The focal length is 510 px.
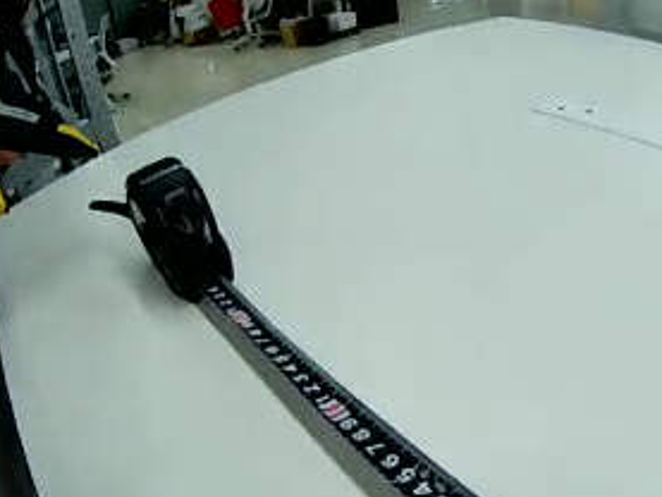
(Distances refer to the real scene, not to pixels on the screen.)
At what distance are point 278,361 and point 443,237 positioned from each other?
15.4 cm

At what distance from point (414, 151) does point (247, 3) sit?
15.487ft

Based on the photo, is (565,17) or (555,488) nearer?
(555,488)

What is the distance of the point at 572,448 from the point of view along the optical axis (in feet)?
0.643

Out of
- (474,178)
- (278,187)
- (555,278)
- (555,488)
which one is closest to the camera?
(555,488)

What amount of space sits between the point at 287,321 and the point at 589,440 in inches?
7.26

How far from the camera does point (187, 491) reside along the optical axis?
214mm

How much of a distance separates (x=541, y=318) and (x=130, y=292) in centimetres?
29.0

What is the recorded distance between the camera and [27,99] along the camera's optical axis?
1012 millimetres

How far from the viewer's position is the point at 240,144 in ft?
1.879

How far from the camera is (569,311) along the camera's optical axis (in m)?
0.268

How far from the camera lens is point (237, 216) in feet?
1.406

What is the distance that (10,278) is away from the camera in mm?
430

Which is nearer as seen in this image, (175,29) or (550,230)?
(550,230)

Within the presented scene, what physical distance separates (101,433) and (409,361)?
17.9 cm

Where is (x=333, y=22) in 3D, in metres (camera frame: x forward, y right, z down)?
(4.139, -0.017, -1.995)

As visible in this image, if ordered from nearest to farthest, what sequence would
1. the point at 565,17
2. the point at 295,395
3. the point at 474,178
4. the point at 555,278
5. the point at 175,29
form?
the point at 295,395 < the point at 555,278 < the point at 474,178 < the point at 565,17 < the point at 175,29

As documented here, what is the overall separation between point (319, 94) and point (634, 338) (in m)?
0.558

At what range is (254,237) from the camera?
39.3 cm

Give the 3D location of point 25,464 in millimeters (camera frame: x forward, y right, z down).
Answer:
(276, -214, 139)

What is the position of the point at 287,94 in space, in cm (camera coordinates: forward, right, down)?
(71.5, -6.6, -22.6)

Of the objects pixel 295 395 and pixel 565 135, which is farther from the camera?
pixel 565 135

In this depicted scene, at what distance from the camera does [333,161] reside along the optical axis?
0.488 meters
